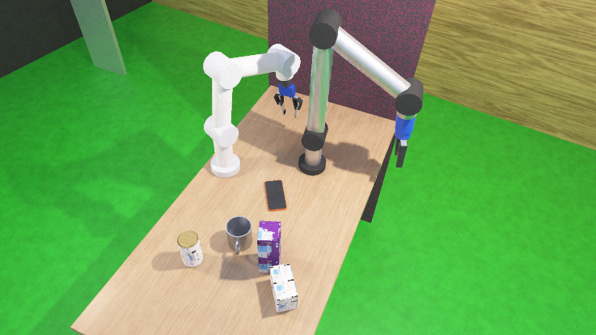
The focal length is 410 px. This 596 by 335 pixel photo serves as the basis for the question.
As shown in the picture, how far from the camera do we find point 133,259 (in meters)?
1.354

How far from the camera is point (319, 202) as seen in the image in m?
1.556

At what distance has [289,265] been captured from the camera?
4.166 ft

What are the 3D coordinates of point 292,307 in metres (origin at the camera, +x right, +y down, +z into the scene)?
(-0.017, 0.430, 1.244)

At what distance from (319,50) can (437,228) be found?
162.2 centimetres

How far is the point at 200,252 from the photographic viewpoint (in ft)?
4.324

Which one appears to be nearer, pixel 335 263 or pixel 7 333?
pixel 335 263

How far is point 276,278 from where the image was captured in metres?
1.237

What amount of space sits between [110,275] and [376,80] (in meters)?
1.757

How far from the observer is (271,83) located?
2.070m

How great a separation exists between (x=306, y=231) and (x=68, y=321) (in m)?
1.382

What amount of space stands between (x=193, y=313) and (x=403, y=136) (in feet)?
2.967

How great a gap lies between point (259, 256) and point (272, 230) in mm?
103

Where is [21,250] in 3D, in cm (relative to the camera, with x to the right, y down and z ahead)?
(-153.6, 46.1, 225.8)

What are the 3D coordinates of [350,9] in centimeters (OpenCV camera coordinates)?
(21.3, -63.9, 164.7)

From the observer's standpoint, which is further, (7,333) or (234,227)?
(7,333)

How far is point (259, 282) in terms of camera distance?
51.70 inches

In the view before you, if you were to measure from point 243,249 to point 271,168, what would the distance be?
1.326 feet

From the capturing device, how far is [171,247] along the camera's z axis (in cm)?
139.2

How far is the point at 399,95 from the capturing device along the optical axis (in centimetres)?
129.7
